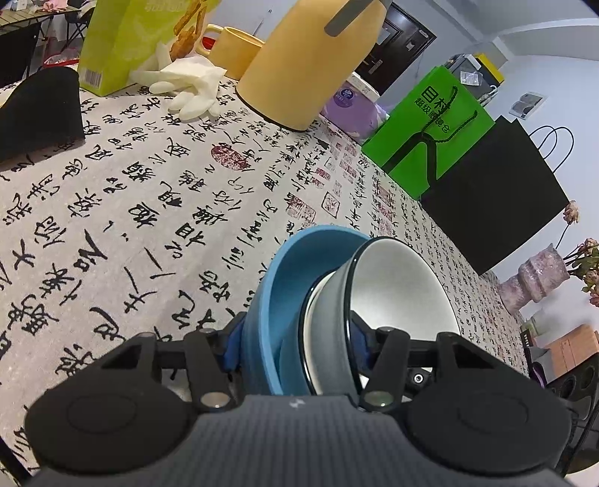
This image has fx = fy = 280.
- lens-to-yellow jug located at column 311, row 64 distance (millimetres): 332
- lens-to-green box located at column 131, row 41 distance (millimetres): 187
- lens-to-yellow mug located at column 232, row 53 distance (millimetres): 396
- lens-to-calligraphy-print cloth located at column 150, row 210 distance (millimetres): 183
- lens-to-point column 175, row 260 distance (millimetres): 174
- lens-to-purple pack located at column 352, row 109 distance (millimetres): 561
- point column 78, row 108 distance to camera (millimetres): 158
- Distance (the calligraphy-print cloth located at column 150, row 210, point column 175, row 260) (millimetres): 46
